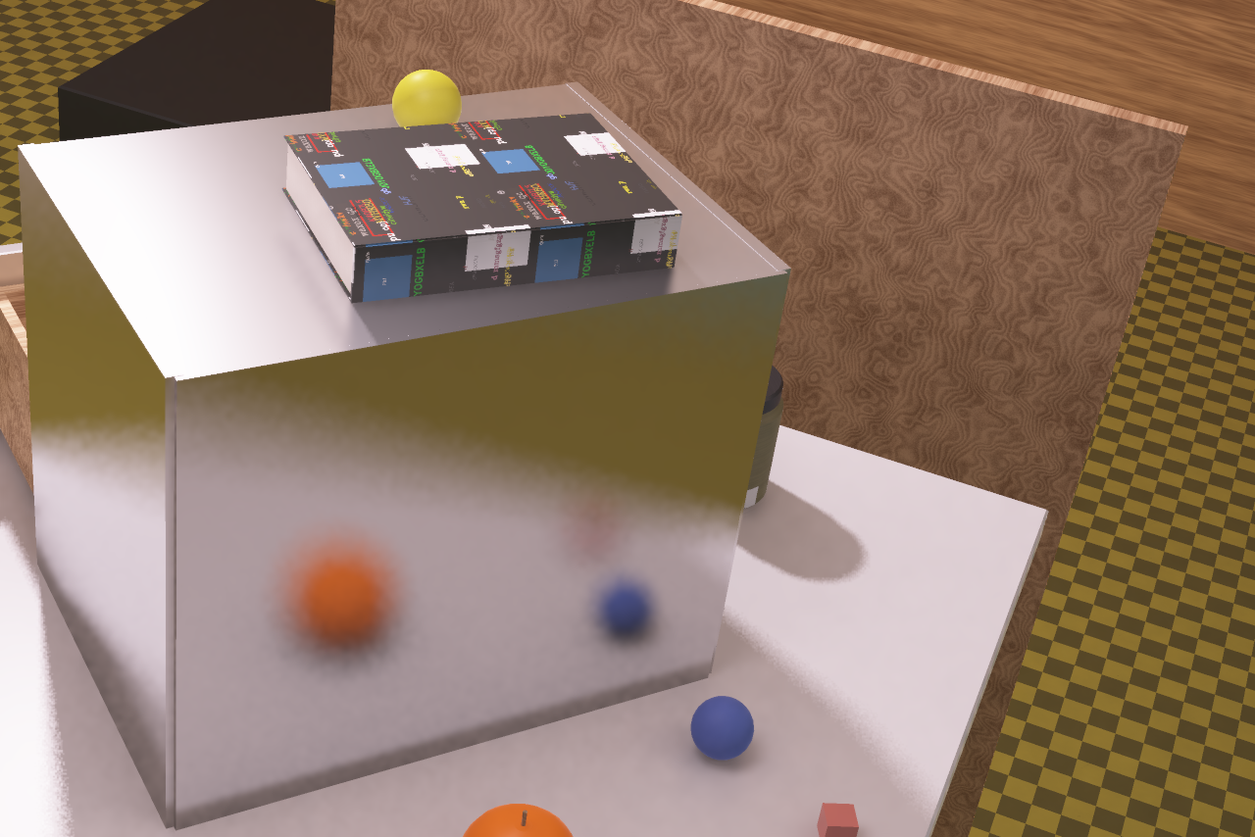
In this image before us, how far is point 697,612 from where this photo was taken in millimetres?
1266

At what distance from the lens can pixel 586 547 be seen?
3.875ft

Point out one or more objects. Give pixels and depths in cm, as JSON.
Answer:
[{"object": "book", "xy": [476, 205], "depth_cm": 108.7}]

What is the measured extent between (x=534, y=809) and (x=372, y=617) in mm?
142

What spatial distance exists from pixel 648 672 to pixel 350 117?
0.402 meters

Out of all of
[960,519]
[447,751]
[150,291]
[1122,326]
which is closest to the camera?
[150,291]

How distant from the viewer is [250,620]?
107.8cm

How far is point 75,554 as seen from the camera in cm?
121.4

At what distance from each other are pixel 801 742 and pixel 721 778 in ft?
0.221

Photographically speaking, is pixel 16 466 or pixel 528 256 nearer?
pixel 528 256

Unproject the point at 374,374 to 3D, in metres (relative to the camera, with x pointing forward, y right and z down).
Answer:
(1.028, -0.132, -0.023)

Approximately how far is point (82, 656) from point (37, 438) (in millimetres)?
140

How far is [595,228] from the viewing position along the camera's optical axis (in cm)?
109.0

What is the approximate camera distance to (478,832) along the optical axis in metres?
1.088

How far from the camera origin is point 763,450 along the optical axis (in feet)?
4.732

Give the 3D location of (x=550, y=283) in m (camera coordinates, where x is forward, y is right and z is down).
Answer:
(1.095, -0.043, -0.075)

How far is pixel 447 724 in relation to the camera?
1.205 metres

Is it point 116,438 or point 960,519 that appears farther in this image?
point 960,519
